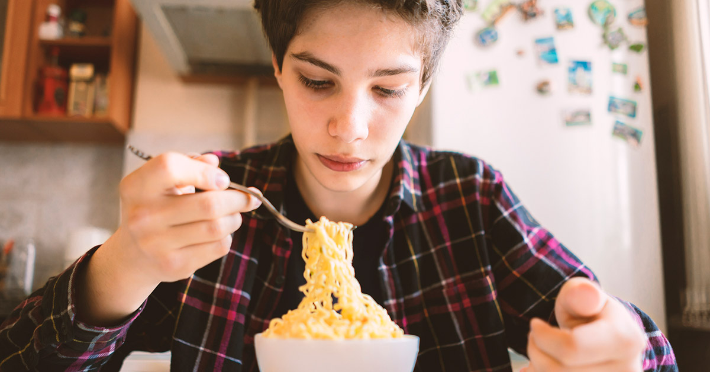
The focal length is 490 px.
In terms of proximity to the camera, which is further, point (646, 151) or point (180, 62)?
point (180, 62)

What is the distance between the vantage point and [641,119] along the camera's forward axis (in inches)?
66.2

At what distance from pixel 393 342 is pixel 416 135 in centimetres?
165

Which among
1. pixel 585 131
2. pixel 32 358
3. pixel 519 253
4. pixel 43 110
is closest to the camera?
pixel 32 358

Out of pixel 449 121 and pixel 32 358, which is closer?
pixel 32 358

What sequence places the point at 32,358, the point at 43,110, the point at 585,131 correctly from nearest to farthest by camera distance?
1. the point at 32,358
2. the point at 585,131
3. the point at 43,110

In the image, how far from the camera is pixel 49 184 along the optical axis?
2611 mm

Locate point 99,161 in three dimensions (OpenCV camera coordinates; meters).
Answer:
(-1.40, -0.13, 2.66)

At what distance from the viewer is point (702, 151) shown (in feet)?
5.33

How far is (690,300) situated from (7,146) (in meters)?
3.22

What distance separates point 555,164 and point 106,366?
143 cm

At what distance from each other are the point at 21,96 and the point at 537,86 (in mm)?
2317

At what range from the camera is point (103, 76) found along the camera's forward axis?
2.57 m

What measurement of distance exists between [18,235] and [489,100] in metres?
2.45

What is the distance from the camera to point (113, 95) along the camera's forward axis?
242 centimetres

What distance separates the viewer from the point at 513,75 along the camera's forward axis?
170 centimetres

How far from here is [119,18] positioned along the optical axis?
249 centimetres

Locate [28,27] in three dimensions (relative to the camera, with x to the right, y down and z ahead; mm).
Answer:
(-1606, -777, 2389)

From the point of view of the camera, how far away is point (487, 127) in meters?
1.68

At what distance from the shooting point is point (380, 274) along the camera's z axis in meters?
0.95

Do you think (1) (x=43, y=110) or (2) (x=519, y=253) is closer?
(2) (x=519, y=253)

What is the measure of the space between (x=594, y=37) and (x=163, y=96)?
84.3 inches

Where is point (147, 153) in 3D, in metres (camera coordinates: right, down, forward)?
(-1.11, -0.18, 2.60)
